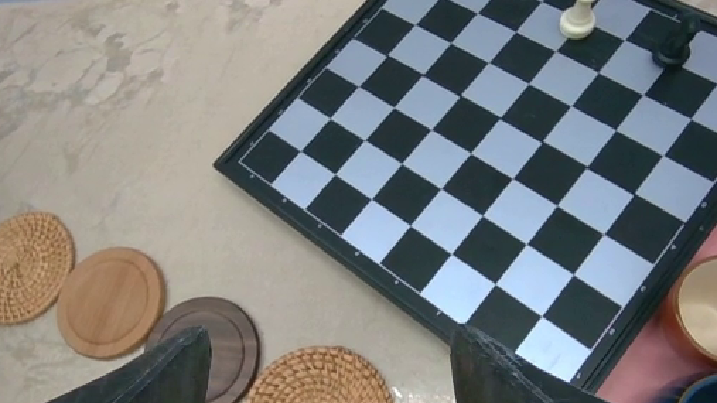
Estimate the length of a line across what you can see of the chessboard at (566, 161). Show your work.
Physical size ≈ 31.3 cm
Opposite edges: (361, 8), (690, 254)
Size in the image = √((690 - 361)² + (254 - 8)²) = 411 px
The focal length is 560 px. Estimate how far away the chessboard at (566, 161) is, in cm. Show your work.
Depth = focal length × physical size / size in the image = 560 × 31.3 / 411 = 42.6 cm
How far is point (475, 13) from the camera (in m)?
0.444
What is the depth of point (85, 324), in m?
0.430
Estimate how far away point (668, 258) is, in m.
0.353
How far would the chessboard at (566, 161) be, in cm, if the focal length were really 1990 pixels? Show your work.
Depth = focal length × physical size / size in the image = 1990 × 31.3 / 411 = 151.5 cm
